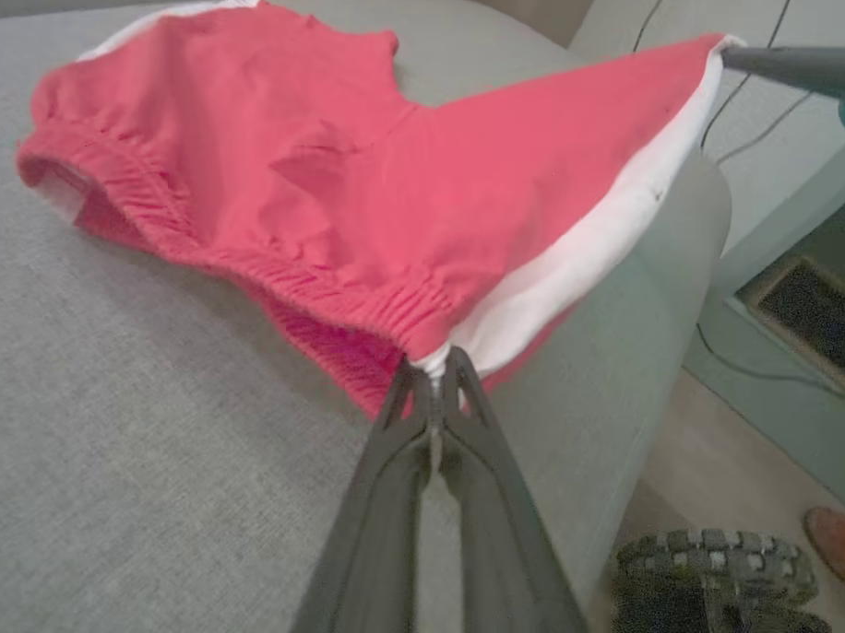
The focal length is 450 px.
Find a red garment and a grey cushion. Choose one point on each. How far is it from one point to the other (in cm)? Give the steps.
Red garment: at (259, 180), depth ~ 19.8 cm
Grey cushion: at (103, 442), depth ~ 14.8 cm
Gap across the image ~ 10.9 cm
Depth gap = 19.8 - 14.8 = 5.0 cm
Total distance = sqrt(gap across the image**2 + depth gap**2) = sqrt(10.9**2 + 5.0**2) = 12.0 cm
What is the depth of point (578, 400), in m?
0.258
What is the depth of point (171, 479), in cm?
15.0
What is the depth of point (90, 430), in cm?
14.8
